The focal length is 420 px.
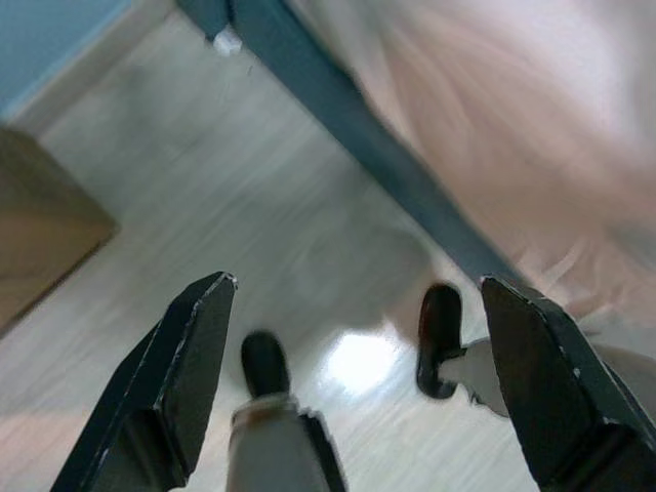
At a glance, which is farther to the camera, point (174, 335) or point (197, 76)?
point (197, 76)

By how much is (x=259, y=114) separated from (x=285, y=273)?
268 millimetres

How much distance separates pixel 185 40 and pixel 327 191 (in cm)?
34.0

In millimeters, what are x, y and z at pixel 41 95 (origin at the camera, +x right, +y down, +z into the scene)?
(-427, -220, 619)

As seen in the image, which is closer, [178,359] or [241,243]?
[178,359]

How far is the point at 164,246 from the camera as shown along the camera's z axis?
67.8 centimetres

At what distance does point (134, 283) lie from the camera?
0.67 meters

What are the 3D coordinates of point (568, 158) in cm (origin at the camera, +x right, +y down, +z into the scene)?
(14.4, -5.2, 25.2)

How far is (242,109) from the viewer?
0.70m

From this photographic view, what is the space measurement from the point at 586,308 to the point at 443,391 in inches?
13.84

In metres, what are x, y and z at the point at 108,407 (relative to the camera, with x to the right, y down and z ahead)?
(-0.035, 0.026, 0.066)

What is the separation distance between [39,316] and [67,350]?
2.71 inches

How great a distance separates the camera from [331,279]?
2.257ft

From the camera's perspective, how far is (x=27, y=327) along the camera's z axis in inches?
25.77

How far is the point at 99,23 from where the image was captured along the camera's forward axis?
23.91 inches

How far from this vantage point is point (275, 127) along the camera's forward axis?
69.8cm

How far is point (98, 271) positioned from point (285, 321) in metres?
0.31

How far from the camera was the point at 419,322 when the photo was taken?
27.08 inches

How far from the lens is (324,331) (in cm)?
68.0

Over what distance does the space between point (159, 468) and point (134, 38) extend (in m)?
0.75

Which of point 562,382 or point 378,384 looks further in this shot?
point 378,384
